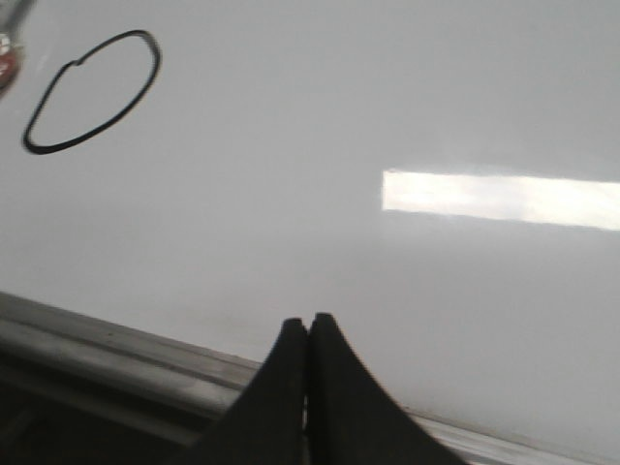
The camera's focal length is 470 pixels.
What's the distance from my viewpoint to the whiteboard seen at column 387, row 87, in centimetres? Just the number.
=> 23.9
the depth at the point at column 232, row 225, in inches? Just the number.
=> 8.8
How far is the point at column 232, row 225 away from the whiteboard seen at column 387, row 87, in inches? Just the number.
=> 4.1
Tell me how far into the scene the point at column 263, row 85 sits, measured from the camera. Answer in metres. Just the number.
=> 0.253
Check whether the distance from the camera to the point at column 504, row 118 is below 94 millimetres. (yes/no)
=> no
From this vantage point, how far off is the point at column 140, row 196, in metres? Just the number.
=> 0.240
